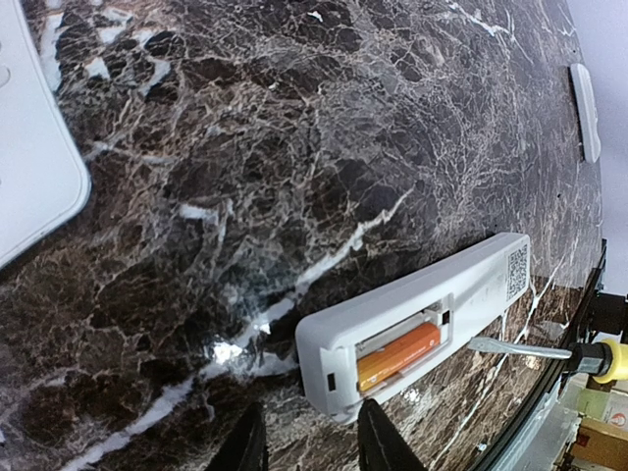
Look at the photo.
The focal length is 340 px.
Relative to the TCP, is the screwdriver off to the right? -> Yes
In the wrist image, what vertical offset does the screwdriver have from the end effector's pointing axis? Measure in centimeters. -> Up: 0.6 centimeters
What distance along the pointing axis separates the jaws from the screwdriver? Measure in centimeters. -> 0.5 centimeters
